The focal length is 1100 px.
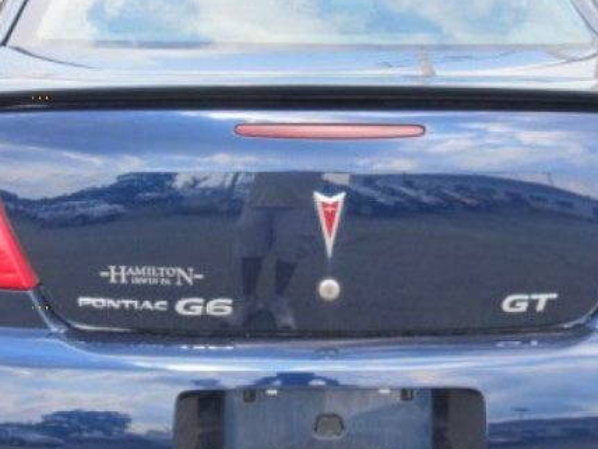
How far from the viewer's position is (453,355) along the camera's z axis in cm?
193

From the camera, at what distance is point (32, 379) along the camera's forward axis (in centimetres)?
190

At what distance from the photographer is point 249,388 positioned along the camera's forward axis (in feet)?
6.22

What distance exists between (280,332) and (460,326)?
1.06 feet

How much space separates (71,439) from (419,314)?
2.11 ft

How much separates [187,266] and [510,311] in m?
0.58

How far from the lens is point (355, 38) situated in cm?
242

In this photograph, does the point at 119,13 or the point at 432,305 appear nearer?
the point at 432,305

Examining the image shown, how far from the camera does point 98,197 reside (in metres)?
1.92

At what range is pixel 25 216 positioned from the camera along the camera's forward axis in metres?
1.95

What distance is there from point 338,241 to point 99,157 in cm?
44

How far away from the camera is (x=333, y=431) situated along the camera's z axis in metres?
1.93

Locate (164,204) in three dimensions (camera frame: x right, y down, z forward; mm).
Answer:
(-234, -34, 1911)

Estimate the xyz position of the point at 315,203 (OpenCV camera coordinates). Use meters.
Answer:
(0.03, -0.04, 1.89)

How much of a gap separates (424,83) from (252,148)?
0.34 meters

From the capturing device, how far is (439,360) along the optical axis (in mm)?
1917

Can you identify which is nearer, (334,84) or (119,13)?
(334,84)

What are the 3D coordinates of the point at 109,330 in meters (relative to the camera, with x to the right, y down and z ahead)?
(-0.34, 0.19, 1.95)

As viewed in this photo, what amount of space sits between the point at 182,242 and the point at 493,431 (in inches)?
24.8

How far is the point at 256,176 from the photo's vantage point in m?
1.89

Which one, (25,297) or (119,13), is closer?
(25,297)
